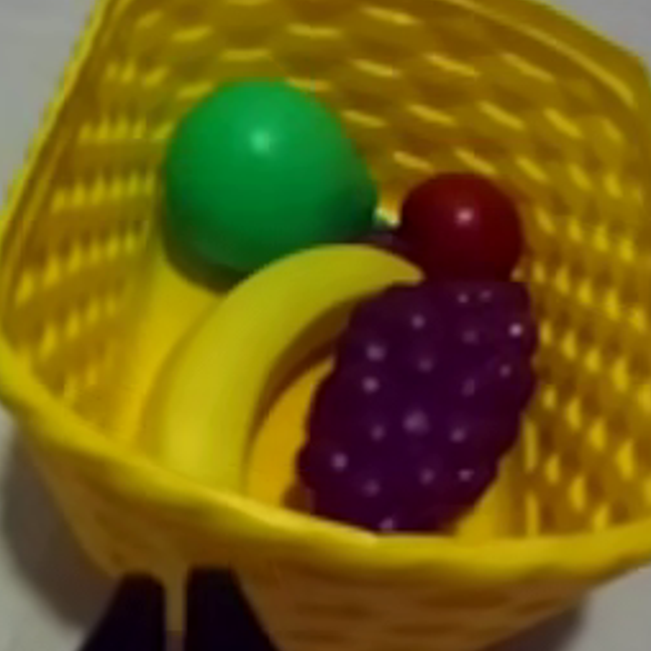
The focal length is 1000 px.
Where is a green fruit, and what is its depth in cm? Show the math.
Position in the image: (267, 180)
Endpoints: (165, 200), (351, 142)
Span in the image = √((351 - 165)² + (200 - 142)²) = 195 px
Actual span ≈ 6.7 cm
Distance from the camera = focal length × actual span / span in the image = 1000 × 6.7 / 195 = 34.4 cm
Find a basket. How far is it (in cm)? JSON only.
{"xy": [470, 85], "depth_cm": 34.3}
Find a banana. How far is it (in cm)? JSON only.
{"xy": [280, 316], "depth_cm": 31.0}
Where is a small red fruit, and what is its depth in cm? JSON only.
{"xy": [460, 229], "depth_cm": 33.7}
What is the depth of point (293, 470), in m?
0.307
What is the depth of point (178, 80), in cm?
33.2
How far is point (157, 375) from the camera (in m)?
0.301
